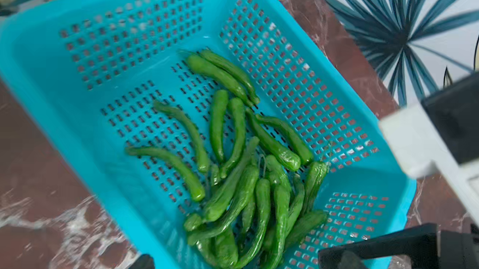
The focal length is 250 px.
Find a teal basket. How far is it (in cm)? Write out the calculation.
Position in the image: (88, 55)
Edges: (116, 221), (325, 57)
Size in the image = √((325 − 116)² + (221 − 57)²) = 266 px
Real size ≈ 26.4 cm
Depth = focal length × real size ÷ size in the image = 250 × 26.4 ÷ 266 = 24.8 cm
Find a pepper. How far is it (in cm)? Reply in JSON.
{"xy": [196, 190], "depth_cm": 27.9}
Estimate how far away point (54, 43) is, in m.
0.212
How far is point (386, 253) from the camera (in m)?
0.153
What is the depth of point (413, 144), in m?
0.124
